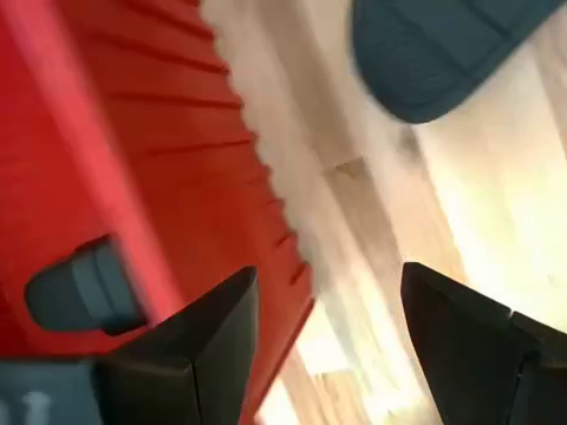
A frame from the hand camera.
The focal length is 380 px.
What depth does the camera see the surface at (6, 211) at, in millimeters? about 463 millimetres
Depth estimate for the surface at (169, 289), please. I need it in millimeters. about 160 millimetres
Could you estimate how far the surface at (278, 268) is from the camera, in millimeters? about 279 millimetres
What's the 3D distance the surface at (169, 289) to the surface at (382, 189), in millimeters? about 200 millimetres
